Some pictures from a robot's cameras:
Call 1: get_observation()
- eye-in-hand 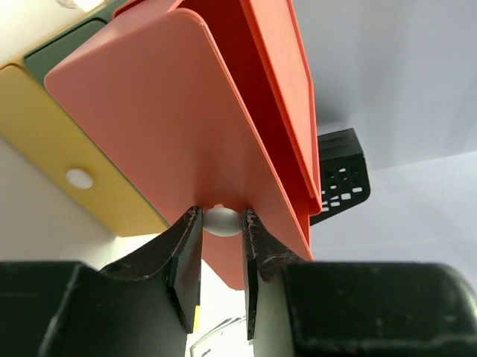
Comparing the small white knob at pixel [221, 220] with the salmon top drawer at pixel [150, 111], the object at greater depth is the small white knob.
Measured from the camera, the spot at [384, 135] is 30.2 inches away.
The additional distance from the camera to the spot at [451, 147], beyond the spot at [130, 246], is 19.7 inches.
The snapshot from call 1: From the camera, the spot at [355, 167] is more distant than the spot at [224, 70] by 15.2 inches.
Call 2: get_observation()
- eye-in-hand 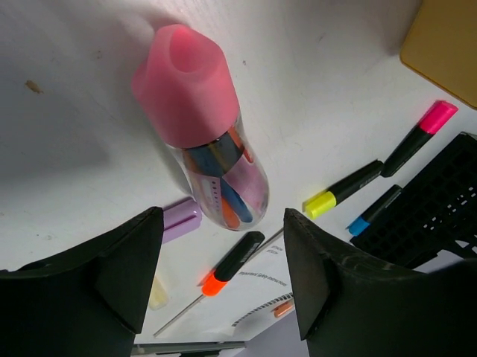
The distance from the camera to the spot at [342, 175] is 12.9 inches.
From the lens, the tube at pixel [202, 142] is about 5.1 inches away.
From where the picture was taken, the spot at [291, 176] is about 10.9 inches away.
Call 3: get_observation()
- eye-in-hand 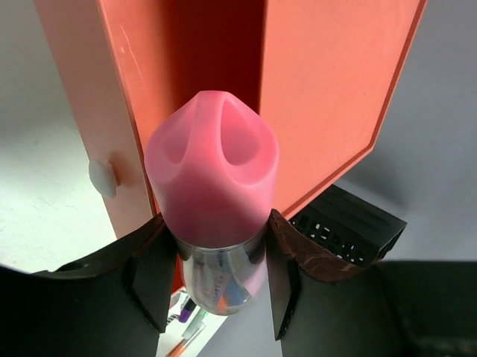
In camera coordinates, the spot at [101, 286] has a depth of 2.4 inches.
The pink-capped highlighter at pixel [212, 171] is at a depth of 3.6 inches.
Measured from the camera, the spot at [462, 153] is 16.2 inches away.
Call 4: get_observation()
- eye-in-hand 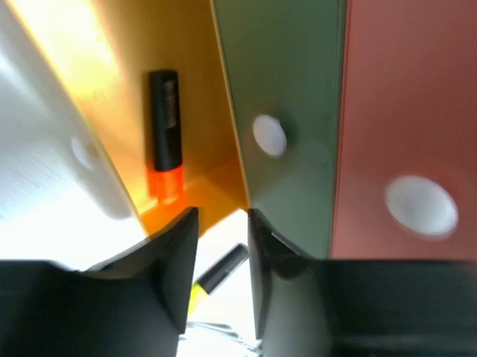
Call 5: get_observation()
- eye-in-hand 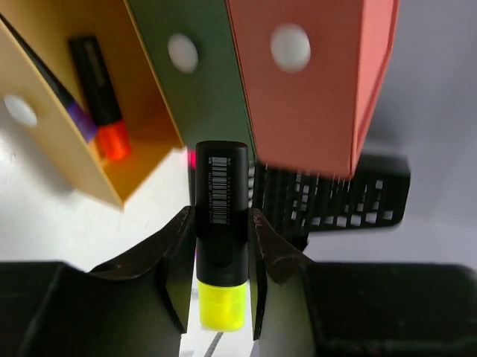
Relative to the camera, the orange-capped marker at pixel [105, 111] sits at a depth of 9.9 inches.
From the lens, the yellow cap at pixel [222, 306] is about 5.6 inches away.
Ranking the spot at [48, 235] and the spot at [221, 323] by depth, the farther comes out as the spot at [48, 235].
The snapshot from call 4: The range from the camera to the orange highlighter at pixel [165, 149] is 8.8 inches.
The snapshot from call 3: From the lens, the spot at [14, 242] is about 12.5 inches away.
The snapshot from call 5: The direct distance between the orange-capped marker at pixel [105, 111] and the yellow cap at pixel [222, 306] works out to 7.6 inches.
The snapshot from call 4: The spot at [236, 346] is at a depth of 16.1 inches.
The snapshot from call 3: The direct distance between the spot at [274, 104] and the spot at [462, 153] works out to 15.6 inches.
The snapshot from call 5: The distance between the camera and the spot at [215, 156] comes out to 5.2 inches.
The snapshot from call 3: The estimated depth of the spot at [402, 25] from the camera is 9.2 inches.
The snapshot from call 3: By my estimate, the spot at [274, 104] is 6.2 inches from the camera.
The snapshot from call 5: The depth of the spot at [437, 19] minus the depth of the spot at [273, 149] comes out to 6.1 inches.
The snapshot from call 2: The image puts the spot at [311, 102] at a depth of 8.4 inches.
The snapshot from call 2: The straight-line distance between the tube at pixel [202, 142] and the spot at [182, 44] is 1.6 inches.
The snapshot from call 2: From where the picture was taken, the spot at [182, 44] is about 4.5 inches away.
